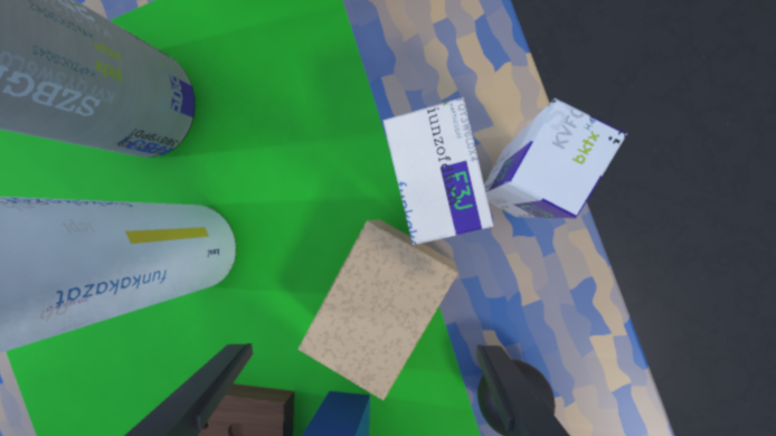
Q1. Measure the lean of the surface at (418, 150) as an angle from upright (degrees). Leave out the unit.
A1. 90

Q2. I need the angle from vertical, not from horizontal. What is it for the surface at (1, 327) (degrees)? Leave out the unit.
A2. 0

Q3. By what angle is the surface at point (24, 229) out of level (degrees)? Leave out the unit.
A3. 90

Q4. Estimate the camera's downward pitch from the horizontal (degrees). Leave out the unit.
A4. 82

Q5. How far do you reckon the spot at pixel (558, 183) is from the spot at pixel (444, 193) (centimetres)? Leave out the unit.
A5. 4

